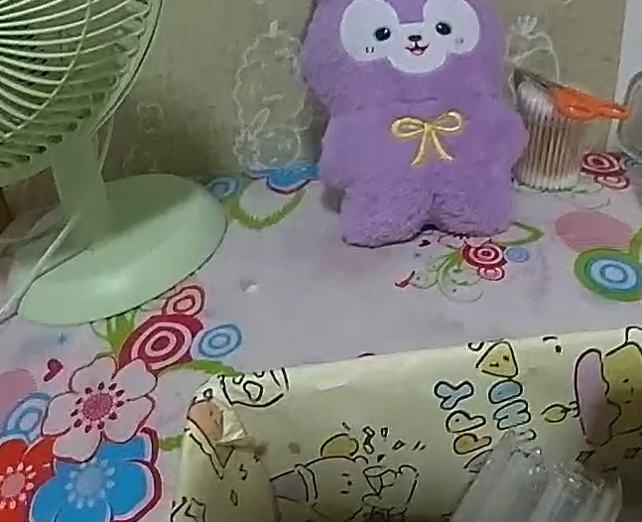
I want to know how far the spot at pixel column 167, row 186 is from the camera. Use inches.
Approx. 18.5 inches
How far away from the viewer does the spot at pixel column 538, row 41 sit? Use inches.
Approx. 18.1 inches
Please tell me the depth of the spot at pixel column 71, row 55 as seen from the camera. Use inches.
Approx. 10.6 inches
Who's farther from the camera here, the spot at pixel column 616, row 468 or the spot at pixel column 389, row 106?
The spot at pixel column 389, row 106
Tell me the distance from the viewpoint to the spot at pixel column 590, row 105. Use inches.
Approx. 15.1 inches
